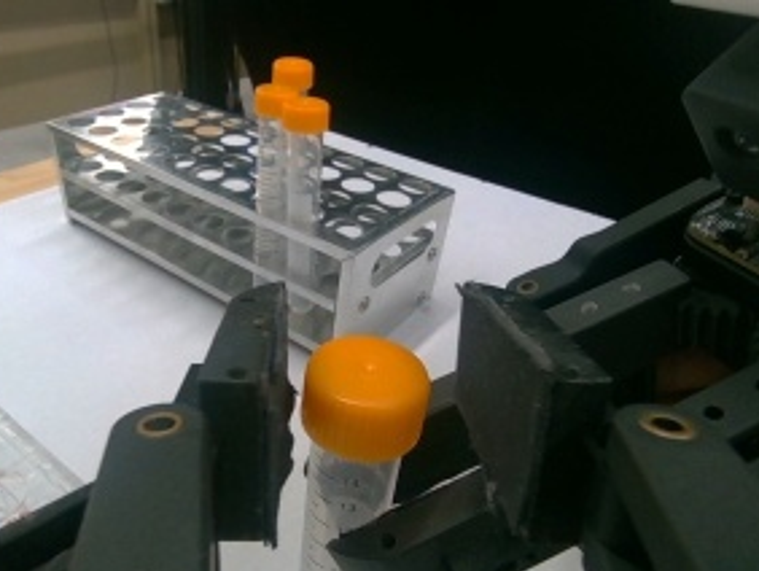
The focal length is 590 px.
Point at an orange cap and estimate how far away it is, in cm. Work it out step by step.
Pixel: (367, 381)
Edges: (354, 460), (375, 338)
Span in pixels = √((375 − 354)² + (460 − 338)²) = 124 px
True span ≈ 2.2 cm
Distance from the camera = focal length × true span ÷ span in pixels = 590 × 2.2 ÷ 124 = 10.5 cm
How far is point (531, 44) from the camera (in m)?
0.970
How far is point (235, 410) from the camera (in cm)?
7.5
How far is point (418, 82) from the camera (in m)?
1.158
